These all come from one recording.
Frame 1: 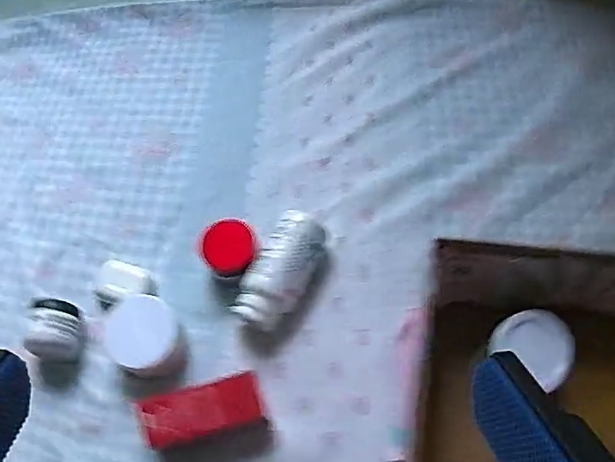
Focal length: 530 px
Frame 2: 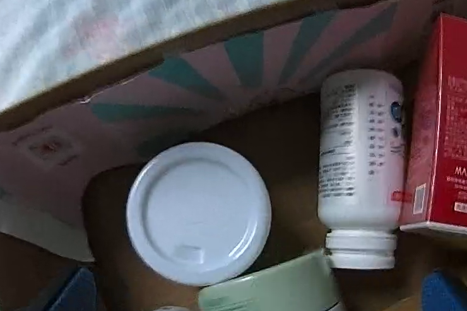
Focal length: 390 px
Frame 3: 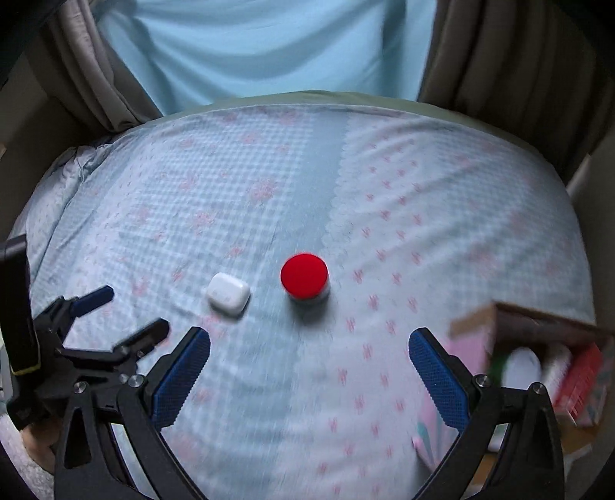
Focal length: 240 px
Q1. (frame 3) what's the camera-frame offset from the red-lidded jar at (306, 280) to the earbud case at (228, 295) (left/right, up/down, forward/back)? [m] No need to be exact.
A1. left: 0.10 metres, down: 0.02 metres, forward: 0.03 metres

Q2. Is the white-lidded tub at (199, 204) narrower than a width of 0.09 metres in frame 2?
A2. yes

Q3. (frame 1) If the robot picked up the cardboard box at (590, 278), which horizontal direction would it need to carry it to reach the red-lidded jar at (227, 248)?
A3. left

